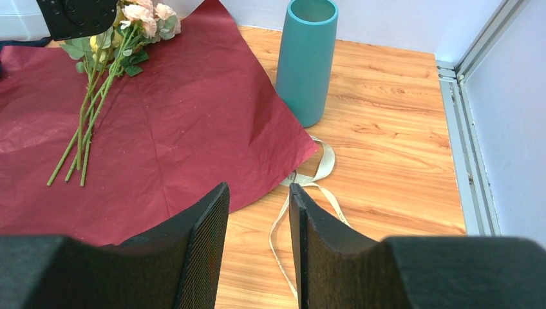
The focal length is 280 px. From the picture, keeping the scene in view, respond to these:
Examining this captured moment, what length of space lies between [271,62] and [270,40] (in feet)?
0.278

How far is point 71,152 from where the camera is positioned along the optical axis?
49.3 cm

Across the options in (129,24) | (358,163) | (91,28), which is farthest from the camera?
(129,24)

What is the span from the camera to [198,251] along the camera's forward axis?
8.3 centimetres

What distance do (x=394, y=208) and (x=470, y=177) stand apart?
7.33 inches

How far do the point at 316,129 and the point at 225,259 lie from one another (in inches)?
11.25

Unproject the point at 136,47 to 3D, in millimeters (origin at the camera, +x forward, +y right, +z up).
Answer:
(597, -290, 229)

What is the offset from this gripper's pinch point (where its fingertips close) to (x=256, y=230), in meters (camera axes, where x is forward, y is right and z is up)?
(0.276, -0.015, -0.100)

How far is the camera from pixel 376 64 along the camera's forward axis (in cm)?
64.2

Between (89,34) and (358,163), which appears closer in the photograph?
(89,34)

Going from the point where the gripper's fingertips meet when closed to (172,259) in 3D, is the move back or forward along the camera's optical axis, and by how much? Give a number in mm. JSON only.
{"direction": "back", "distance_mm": 86}

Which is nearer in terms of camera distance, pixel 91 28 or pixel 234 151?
pixel 91 28

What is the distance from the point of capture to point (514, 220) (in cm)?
45.8

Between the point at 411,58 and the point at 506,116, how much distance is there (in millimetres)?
235

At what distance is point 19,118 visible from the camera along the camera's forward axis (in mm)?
515

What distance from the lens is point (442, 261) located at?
3.2 centimetres

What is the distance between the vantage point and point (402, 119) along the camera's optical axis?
55.2 cm

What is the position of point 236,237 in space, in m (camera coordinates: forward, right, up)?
(0.419, -0.051, -0.128)

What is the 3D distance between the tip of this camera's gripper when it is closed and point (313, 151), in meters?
0.275

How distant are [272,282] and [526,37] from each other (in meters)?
0.620

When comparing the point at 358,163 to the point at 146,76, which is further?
the point at 146,76

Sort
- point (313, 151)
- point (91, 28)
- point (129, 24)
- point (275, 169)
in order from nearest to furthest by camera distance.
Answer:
1. point (91, 28)
2. point (313, 151)
3. point (275, 169)
4. point (129, 24)

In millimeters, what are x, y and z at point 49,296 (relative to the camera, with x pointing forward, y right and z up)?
(32, -26, -17)

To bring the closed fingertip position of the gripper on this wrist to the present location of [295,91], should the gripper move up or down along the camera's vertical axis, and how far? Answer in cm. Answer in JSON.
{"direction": "up", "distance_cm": 12.0}

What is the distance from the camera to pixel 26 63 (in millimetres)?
611

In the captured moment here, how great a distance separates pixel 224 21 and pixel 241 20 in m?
0.048

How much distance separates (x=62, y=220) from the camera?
0.424 metres
